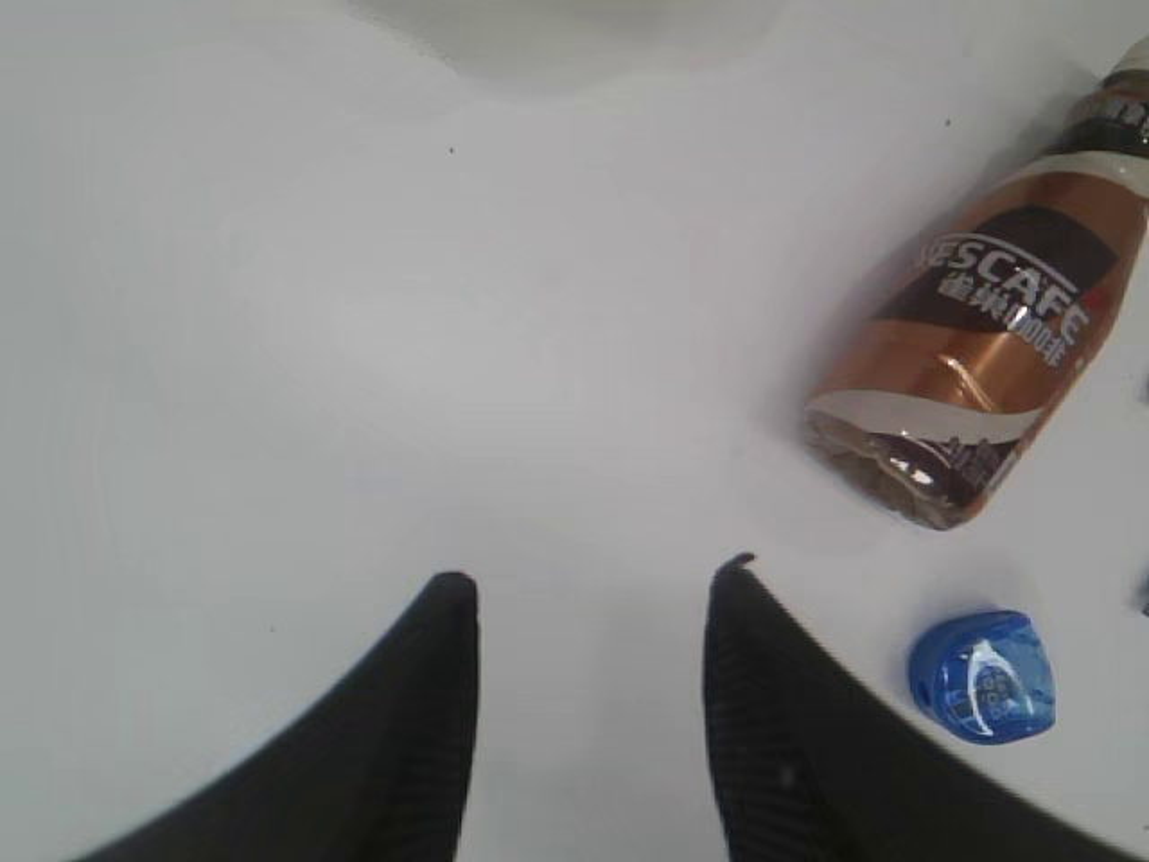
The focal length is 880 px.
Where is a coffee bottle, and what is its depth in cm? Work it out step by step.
Position in the image: (947, 385)
Opposite edges: (952, 225), (1105, 339)
Apparent size = √((1105 − 952)² + (339 − 225)²) = 191 px
Actual size ≈ 5.2 cm
Depth = focal length × actual size / apparent size = 880 × 5.2 / 191 = 24.0 cm
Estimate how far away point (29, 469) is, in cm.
28.1
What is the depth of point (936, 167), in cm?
30.0
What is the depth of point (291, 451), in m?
0.285
